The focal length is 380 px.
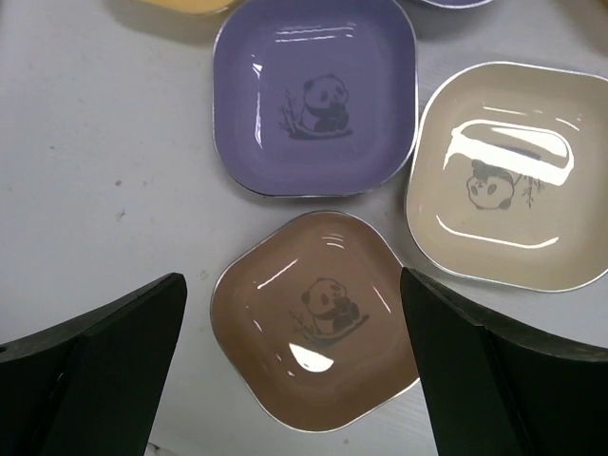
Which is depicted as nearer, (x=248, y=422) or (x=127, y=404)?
(x=127, y=404)

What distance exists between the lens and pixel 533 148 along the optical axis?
0.272 metres

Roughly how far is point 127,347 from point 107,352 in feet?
0.034

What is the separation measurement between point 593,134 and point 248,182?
25.1 centimetres

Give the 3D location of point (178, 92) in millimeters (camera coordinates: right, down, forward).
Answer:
(-105, -114, 307)

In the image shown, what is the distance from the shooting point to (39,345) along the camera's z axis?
0.078 m

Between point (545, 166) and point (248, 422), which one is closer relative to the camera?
point (545, 166)

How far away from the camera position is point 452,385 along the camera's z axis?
0.098 metres

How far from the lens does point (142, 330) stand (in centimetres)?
10.9

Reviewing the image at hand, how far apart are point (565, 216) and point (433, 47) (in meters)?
0.158

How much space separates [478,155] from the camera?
0.910 ft

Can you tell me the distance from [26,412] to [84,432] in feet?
0.067

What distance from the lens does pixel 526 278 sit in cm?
26.9

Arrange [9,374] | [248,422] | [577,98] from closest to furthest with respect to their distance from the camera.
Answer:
[9,374] < [577,98] < [248,422]

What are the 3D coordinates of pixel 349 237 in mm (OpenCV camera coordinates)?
(32, 5, 282)

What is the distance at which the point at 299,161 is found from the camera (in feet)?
0.967

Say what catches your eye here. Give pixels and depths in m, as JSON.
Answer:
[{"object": "brown plate", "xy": [313, 313], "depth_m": 0.297}]

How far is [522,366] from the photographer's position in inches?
2.60
